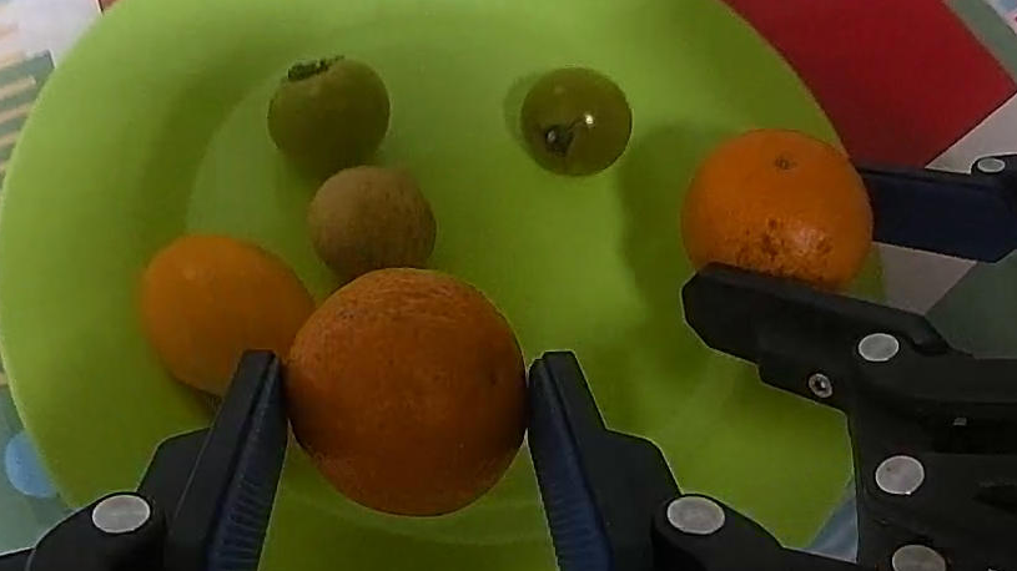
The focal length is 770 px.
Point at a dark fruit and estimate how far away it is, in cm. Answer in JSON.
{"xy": [572, 115], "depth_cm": 17.9}
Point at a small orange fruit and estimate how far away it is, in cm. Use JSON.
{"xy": [404, 374], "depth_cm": 10.1}
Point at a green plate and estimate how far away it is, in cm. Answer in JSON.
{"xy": [141, 143], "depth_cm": 17.7}
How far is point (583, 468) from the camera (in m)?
0.085
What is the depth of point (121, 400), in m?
0.141
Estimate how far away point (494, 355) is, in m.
0.107
